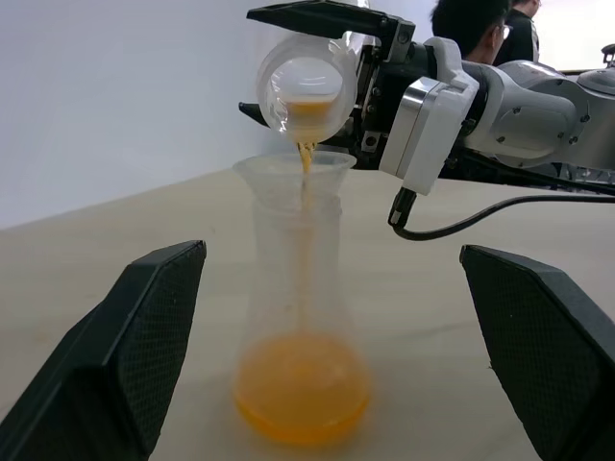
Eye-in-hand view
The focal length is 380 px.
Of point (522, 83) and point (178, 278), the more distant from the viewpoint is point (522, 83).
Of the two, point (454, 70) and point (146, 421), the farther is point (454, 70).
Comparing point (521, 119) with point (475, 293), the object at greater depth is point (521, 119).
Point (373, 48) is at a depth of 0.203 m.
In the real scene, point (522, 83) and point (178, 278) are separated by 0.226 m, point to point.
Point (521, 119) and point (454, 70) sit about 0.060 m from each other.
